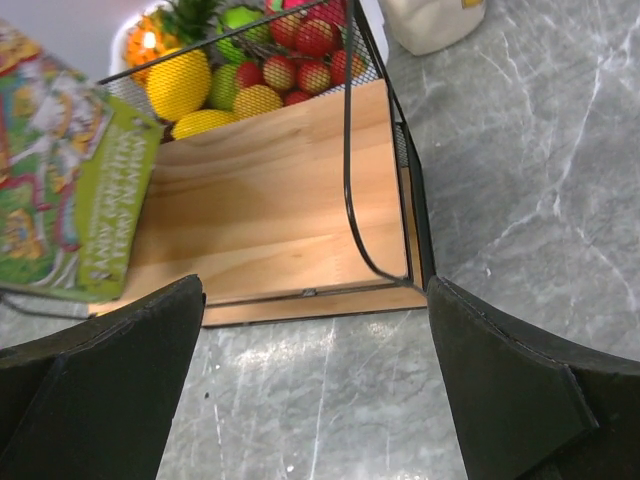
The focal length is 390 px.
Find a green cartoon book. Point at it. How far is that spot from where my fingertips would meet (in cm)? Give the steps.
Where the fingertips would meet: pixel (313, 286), depth ~ 14.9 cm
Green cartoon book: pixel (78, 149), depth ~ 24.6 cm
Ahead = object depth - fingertip depth = 24.6 - 14.9 = 9.7 cm
Right of the fingertips ~ -15.3 cm
Down from the fingertips ~ -7.5 cm
Total distance = sqrt(ahead**2 + right**2 + down**2) = sqrt(9.7**2 + (-15.3)**2 + (-7.5)**2) = 19.6 cm
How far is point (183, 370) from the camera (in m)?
0.13
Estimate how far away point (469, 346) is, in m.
0.10
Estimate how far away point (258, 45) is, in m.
0.46
